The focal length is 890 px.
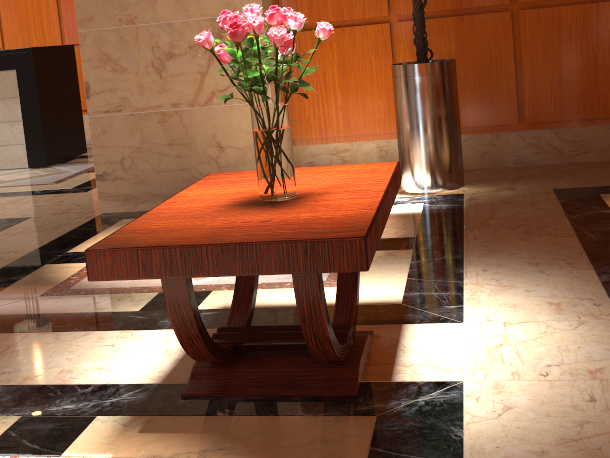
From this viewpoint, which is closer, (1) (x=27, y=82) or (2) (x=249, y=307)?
(2) (x=249, y=307)

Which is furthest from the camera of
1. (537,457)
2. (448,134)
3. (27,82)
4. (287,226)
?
(27,82)

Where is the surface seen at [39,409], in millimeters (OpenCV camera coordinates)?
(-789, 533, 2667)

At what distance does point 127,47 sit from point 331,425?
13.7ft

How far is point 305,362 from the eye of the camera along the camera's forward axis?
2731 millimetres

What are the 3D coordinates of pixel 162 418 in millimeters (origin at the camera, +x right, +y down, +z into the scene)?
(-400, 527, 2532)

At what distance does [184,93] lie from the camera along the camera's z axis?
5.98 m

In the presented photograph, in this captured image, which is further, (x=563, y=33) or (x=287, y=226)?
(x=563, y=33)

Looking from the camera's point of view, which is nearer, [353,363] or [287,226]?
[287,226]

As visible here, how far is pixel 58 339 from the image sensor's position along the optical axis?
329cm

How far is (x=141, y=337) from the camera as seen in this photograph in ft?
10.6

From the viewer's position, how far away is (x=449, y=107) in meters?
5.33

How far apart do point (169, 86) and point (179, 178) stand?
0.64 meters

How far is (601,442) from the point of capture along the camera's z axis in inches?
86.3

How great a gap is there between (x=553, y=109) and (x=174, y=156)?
8.45 ft

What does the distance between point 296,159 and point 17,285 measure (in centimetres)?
265

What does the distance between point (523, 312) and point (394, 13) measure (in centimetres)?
330

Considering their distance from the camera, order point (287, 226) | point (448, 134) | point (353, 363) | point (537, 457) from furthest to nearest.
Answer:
point (448, 134), point (353, 363), point (287, 226), point (537, 457)

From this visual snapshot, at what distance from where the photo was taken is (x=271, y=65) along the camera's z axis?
101 inches

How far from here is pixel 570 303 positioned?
319 cm

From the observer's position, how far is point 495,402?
2455 millimetres

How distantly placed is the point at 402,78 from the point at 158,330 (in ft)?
8.69

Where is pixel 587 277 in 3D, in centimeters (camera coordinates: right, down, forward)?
(108, 18, 347)
